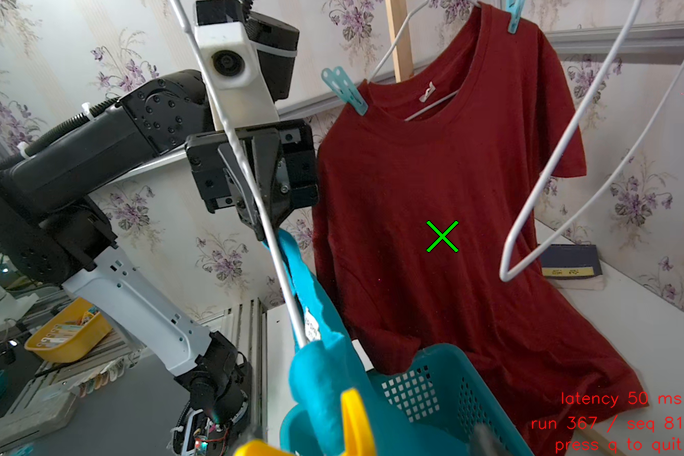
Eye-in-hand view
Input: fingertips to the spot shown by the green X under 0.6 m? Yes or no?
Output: yes
